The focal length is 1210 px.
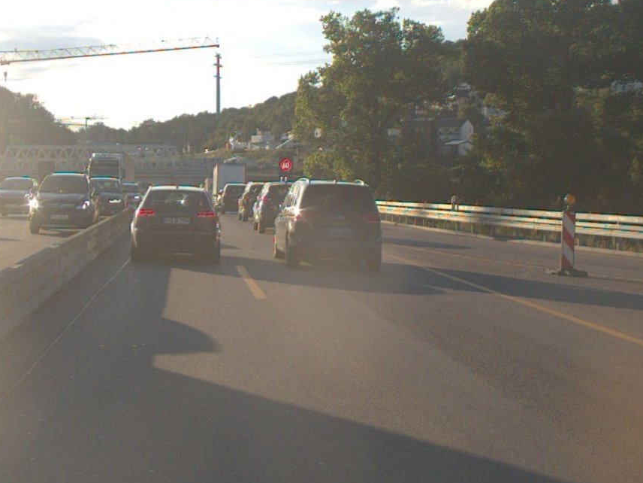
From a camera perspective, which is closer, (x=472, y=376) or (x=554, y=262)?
(x=472, y=376)

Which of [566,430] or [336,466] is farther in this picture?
[566,430]

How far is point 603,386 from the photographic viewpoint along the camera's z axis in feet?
31.7

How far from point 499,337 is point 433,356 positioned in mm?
1672

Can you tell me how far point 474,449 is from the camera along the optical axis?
718 cm

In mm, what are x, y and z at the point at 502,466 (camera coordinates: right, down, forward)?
(990, 1175, 6840)

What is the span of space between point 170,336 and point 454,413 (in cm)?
445

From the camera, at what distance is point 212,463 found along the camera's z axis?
6641mm

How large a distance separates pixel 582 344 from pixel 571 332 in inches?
44.1

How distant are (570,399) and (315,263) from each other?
14.6 meters

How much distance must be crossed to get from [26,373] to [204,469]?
137 inches

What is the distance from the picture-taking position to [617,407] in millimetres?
8794

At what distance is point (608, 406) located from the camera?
28.8ft

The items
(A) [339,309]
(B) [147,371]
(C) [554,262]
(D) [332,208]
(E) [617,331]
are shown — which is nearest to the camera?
(B) [147,371]

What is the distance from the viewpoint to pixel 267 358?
34.9 feet

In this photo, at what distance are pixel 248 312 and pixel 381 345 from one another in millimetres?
3017

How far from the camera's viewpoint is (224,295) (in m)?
16.5

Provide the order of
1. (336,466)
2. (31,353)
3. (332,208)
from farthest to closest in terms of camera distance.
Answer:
(332,208), (31,353), (336,466)

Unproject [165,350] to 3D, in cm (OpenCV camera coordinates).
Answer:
(-142, 95, 1104)

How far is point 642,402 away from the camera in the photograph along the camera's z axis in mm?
8991

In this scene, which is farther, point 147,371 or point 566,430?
point 147,371

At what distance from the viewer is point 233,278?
762 inches

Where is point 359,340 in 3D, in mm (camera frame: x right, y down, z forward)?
(363, 913, 11944)
